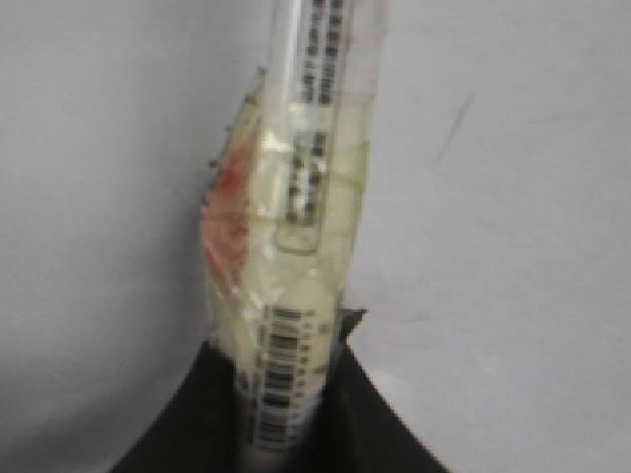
<question>How far does the point at <309, 175> lie from the point of view of this shot? No need to be exact.</question>
<answer>~0.08 metres</answer>
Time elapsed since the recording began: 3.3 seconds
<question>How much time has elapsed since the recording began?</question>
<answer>3.3 seconds have elapsed since the recording began.</answer>
<question>I want to know how far the spot at pixel <105, 164> is from the camera. No need to be exact.</question>
<answer>~0.13 metres</answer>
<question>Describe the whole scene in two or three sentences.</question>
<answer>A shiny plastic wrapper in pale yellow with a red patch and dark printing is seen close up. Dark gripper fingers are at the bottom of the view. Behind it is a plain light grey surface with a small dark streak.</answer>
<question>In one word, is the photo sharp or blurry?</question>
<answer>Blurry</answer>
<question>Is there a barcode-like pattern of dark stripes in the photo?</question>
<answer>Yes, there is a pattern of dark stripes like a barcode.</answer>
<question>the depth at the spot at pixel <75, 289>? No need to be exact.</question>
<answer>~0.13 metres</answer>
